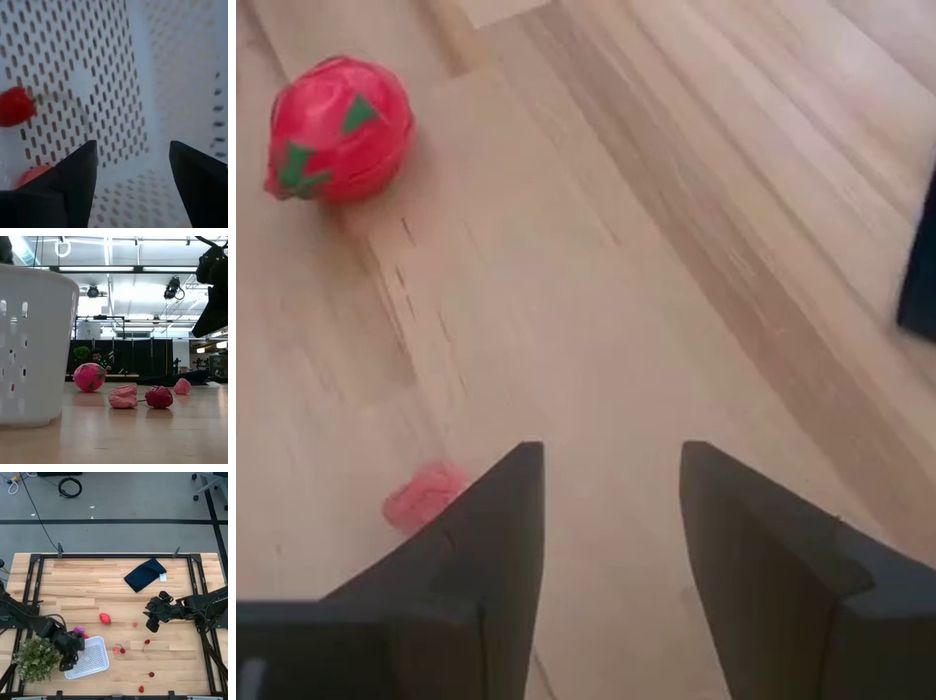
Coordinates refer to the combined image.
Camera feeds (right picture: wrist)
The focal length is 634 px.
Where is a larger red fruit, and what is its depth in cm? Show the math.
Location: (339, 127)
Opposite edges: (336, 203), (347, 56)
Span in the image = √((347 - 336)² + (203 - 56)²) = 147 px
True span ≈ 5.7 cm
Depth = focal length · true span / span in the image = 634 · 5.7 / 147 = 24.6 cm
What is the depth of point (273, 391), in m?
0.231
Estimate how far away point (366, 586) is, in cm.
6.0
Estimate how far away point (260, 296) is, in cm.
25.0
